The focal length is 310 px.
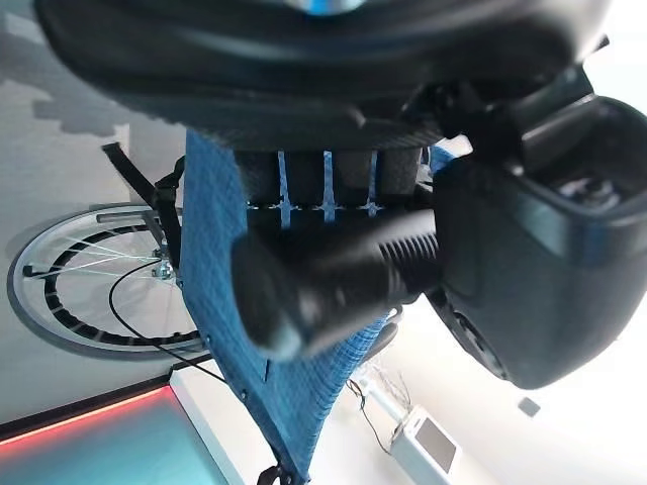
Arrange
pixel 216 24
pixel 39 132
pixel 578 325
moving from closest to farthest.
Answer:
pixel 216 24, pixel 578 325, pixel 39 132

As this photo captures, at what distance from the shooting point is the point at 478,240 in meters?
0.074

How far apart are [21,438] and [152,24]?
56.38 inches

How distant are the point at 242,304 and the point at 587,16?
4.82 inches

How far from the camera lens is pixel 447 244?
3.44 inches

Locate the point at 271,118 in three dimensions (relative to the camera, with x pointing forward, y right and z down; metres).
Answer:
(0.064, -0.014, -0.028)

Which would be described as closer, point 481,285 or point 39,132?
point 481,285

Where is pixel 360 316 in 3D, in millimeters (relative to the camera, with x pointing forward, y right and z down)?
(119, 9, 25)

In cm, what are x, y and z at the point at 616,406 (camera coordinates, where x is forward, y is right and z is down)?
(124.1, 114.2, 62.7)

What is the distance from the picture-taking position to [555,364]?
7.7 cm

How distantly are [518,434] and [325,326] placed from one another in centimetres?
184.9

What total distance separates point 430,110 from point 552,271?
0.136ft

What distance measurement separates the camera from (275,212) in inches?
4.94

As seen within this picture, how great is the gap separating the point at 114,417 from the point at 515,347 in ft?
4.649

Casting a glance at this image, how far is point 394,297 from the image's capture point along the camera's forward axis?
0.388 ft

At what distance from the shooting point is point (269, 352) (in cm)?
11.5

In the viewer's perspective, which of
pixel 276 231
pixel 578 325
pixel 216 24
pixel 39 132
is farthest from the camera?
pixel 39 132

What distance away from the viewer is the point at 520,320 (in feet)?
0.247

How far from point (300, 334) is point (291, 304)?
0.012m

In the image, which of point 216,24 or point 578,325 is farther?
point 578,325

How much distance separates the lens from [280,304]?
4.43 inches

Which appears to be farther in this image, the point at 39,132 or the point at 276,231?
the point at 39,132

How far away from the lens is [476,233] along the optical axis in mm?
74
